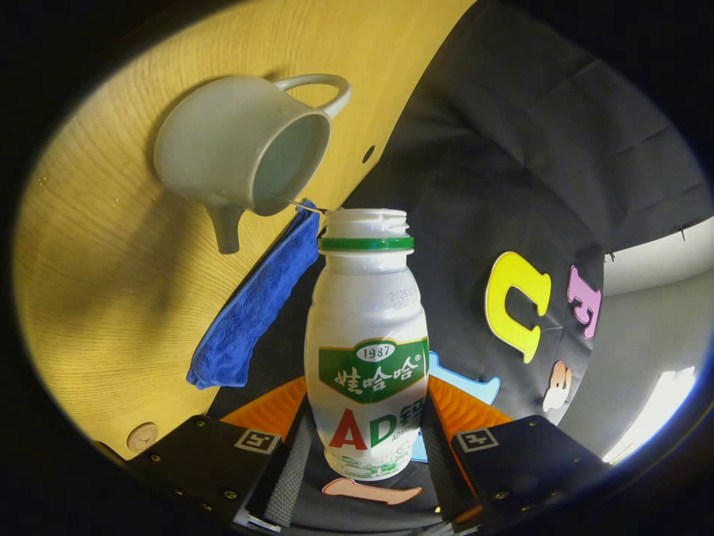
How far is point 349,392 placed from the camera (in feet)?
0.260

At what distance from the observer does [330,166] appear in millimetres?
359

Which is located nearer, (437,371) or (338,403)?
(338,403)

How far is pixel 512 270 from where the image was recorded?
594 mm

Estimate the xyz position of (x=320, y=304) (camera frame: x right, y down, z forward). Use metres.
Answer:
(-0.014, 0.016, 0.091)

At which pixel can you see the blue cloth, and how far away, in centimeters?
[253, 305], 31.6 centimeters

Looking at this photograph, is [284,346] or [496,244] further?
[496,244]

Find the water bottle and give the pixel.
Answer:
(367,349)

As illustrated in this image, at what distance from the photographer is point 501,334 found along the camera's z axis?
536 mm

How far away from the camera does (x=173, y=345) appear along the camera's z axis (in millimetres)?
195

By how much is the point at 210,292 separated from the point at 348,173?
389 millimetres

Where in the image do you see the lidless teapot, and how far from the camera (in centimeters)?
(223,148), 7.8 centimeters

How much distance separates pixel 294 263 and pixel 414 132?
1.815 ft

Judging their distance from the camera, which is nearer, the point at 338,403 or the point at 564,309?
the point at 338,403

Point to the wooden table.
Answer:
(96, 284)

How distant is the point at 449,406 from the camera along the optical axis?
0.281 feet

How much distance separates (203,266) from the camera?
0.656 feet

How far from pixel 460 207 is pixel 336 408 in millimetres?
669

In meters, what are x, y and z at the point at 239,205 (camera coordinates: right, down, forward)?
(-0.056, -0.034, 0.098)

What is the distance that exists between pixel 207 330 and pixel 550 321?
92.2 cm

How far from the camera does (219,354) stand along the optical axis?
284mm
